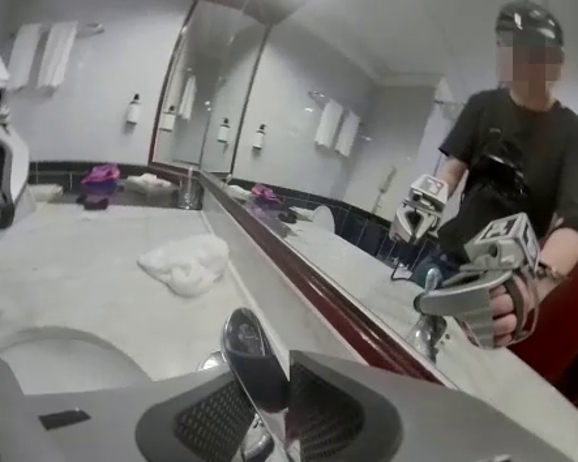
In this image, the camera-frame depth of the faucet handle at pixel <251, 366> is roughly 8.3 centimetres.
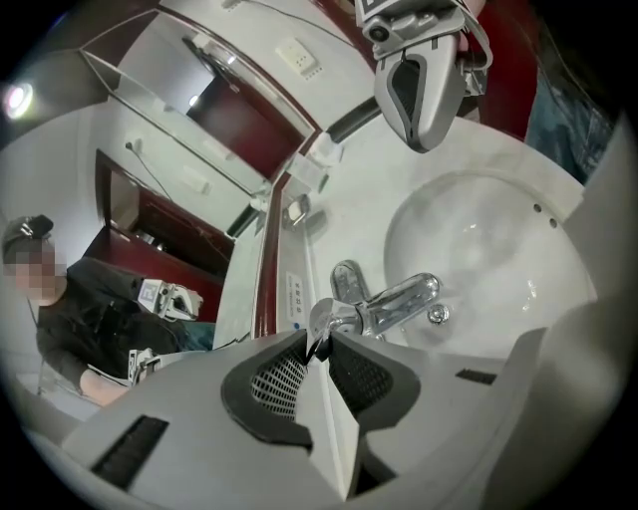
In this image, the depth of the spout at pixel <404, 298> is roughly 13.8 centimetres.
